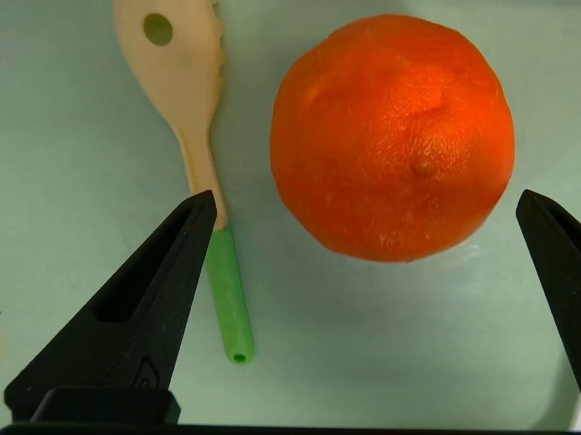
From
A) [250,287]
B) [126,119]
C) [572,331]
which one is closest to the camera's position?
[572,331]

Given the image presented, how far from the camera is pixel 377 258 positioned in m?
0.108

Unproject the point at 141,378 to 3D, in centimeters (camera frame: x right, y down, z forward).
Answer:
(-2.6, 2.9, 7.3)

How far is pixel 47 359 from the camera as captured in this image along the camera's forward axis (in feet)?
0.221

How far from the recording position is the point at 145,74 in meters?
0.146

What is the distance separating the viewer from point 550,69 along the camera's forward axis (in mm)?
145

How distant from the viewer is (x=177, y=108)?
153mm

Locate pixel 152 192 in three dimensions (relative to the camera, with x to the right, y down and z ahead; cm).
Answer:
(-6.0, -1.1, 17.9)

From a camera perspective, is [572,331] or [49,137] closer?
[572,331]

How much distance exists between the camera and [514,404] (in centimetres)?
19.8

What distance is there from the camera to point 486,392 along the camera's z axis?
19.7cm

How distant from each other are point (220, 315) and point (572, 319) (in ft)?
0.474

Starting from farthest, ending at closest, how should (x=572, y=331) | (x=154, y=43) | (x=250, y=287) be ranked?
1. (x=250, y=287)
2. (x=154, y=43)
3. (x=572, y=331)

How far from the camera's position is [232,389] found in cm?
21.2

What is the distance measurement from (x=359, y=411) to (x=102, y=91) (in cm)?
19.8

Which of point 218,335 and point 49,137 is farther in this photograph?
point 218,335

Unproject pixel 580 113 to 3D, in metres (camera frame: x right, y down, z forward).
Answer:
(0.119, -0.043, 0.149)

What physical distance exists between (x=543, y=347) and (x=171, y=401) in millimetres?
197

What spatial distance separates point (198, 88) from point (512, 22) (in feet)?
0.398

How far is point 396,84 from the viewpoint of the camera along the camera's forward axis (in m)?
0.087

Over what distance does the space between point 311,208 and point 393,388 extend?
0.144m

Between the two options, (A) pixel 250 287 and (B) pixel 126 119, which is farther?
(A) pixel 250 287

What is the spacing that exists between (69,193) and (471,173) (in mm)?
168
